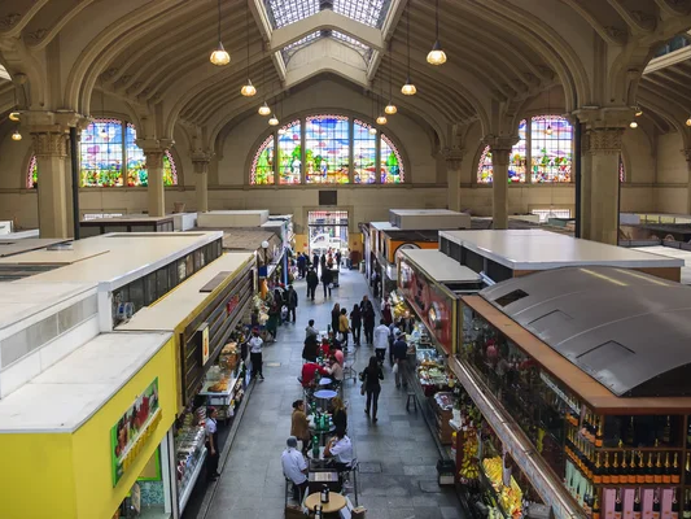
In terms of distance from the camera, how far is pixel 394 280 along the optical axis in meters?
15.4

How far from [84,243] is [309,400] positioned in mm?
3790

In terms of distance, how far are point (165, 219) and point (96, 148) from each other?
13.1 metres

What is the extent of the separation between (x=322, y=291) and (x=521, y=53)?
32.8 feet

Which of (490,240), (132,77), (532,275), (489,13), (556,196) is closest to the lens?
(532,275)

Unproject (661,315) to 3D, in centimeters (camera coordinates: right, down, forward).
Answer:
(205, 36, 460)

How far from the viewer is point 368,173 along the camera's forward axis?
27700 mm

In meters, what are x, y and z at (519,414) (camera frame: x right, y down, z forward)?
(1.25, 1.12, 5.12)

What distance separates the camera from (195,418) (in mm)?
8004

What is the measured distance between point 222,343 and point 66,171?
509 cm

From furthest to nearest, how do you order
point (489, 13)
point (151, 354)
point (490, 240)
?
point (489, 13), point (490, 240), point (151, 354)

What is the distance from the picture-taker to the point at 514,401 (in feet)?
17.3

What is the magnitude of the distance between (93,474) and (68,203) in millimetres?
8605

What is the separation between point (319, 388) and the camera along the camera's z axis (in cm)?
1016

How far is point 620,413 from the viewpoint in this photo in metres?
3.67

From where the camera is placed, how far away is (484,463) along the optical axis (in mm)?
6496

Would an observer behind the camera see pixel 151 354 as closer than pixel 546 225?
Yes

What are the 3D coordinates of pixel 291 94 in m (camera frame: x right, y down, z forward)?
(-2.06, -6.24, 26.68)

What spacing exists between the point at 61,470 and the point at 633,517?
2.93 meters

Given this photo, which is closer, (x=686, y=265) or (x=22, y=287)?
(x=22, y=287)

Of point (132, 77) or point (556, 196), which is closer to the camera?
point (132, 77)

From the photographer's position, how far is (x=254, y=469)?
27.2 feet

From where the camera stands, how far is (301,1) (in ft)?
61.0
